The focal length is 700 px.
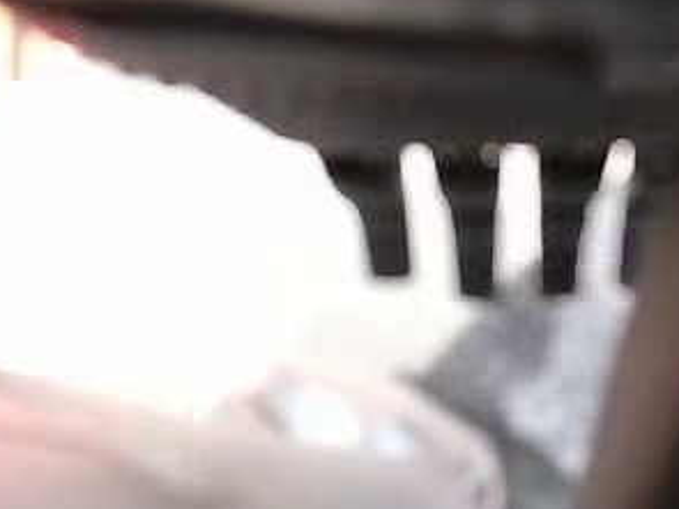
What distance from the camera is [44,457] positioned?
2.96 inches

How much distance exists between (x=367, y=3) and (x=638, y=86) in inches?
0.81

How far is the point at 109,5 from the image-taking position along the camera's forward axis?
0.056m

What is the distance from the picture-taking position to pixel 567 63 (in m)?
0.051

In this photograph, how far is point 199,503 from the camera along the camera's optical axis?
3.21 inches

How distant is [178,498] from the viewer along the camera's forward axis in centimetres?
8.0

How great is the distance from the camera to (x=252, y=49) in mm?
57

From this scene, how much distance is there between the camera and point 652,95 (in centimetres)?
5.2

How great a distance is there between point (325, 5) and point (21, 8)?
0.072ft

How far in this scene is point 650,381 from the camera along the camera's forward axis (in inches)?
2.20

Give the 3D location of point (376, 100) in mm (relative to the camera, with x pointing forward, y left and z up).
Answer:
(63, -3, 13)

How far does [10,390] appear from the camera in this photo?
3.43 inches

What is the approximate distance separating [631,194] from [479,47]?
5.8 centimetres

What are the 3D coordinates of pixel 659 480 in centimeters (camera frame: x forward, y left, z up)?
(5.4, -2.7, -1.9)

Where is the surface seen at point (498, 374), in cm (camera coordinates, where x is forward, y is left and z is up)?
(51.8, -11.9, -9.1)
